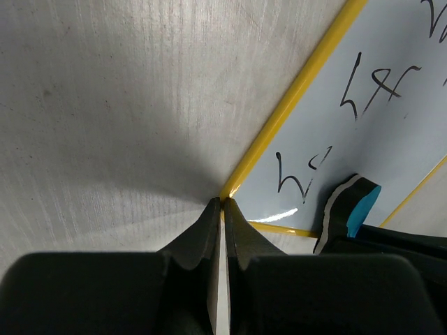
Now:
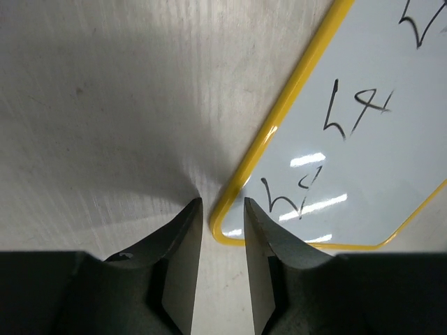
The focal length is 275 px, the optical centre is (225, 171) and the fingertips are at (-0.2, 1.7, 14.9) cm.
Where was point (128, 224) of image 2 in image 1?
[96, 237]
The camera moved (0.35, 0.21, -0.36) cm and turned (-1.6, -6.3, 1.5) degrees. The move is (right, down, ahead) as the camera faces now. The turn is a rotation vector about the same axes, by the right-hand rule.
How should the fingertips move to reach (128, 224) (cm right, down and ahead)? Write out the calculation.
Match in image 1: (96, 237)
Lens distortion: small
Corrected for the turn = (96, 237) rotated by (1.6, 6.3, -1.5) degrees = (133, 229)
Shift in x = 133 - 128 = 5 px, too small to triangulate
Estimated depth ≈ 13.9 cm
Right of the camera = (x - centre x) * depth / focal length = (128 - 225) * 13.9 / 275 = -4.9 cm
Down from the camera = (y - centre y) * depth / focal length = (224 - 171) * 13.9 / 275 = 2.7 cm
Offset = (right, down, depth) - fingertips = (-4.9, 2.7, 13.9) - (-0.2, 1.7, 14.9) = (-4.7, 1.0, -1.0) cm
Would closing now pinch that exact spot? maybe
